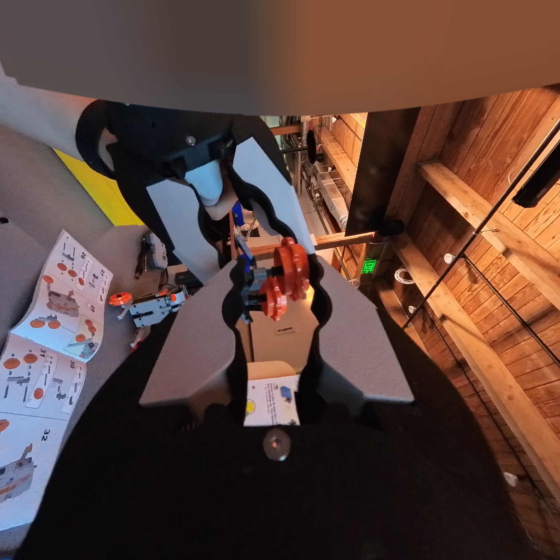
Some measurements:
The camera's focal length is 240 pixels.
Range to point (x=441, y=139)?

113.2 in

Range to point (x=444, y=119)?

105.9 in

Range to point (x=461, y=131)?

104.7 in

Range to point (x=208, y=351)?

3.0 in

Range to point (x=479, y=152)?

98.9 in

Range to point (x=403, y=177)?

126.2 in

